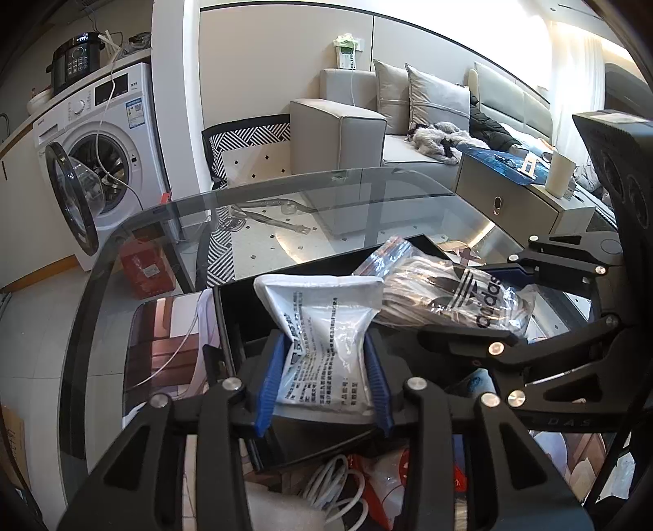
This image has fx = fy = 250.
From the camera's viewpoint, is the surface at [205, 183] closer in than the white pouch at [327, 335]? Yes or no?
No.

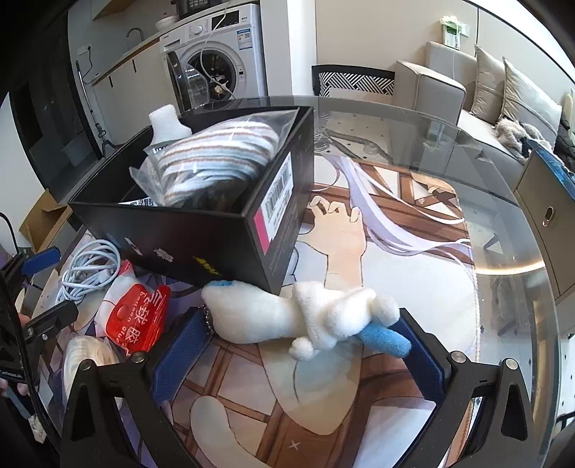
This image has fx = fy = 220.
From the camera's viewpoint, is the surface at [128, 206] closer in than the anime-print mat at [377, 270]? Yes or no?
Yes.

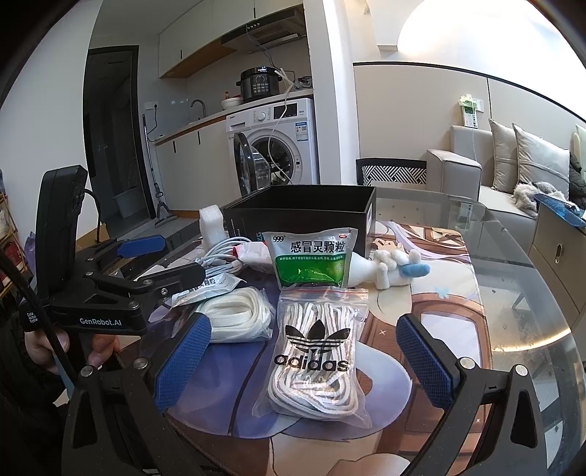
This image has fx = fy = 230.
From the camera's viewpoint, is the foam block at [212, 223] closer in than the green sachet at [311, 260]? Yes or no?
No.

